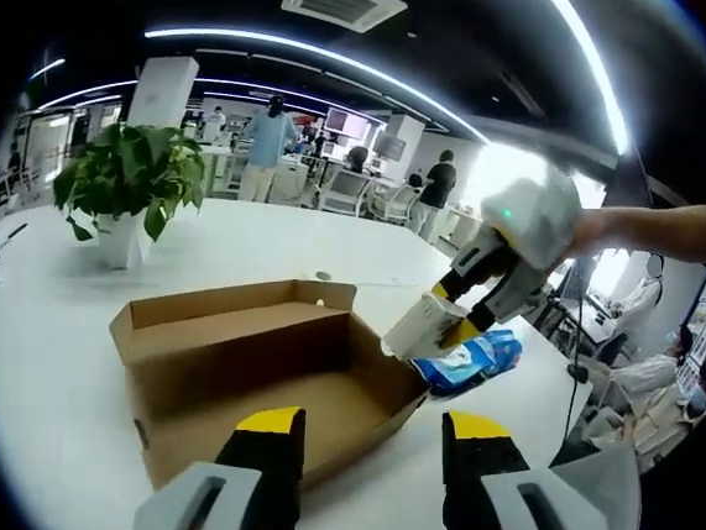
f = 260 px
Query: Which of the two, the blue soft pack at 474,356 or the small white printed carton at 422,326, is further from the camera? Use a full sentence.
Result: Of the blue soft pack at 474,356 and the small white printed carton at 422,326, the one farther from the camera is the blue soft pack.
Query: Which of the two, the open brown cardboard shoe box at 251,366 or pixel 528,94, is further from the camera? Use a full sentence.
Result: Of the open brown cardboard shoe box at 251,366 and pixel 528,94, the one farther from the camera is pixel 528,94.
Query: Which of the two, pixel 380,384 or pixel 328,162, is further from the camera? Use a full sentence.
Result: Of pixel 380,384 and pixel 328,162, the one farther from the camera is pixel 328,162.
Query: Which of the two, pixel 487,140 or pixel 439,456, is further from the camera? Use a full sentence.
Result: Of pixel 487,140 and pixel 439,456, the one farther from the camera is pixel 487,140.
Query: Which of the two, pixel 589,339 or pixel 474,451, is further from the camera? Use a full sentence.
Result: Of pixel 589,339 and pixel 474,451, the one farther from the camera is pixel 589,339.
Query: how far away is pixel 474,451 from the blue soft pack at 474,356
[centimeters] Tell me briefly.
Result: The blue soft pack at 474,356 and pixel 474,451 are 42.5cm apart.
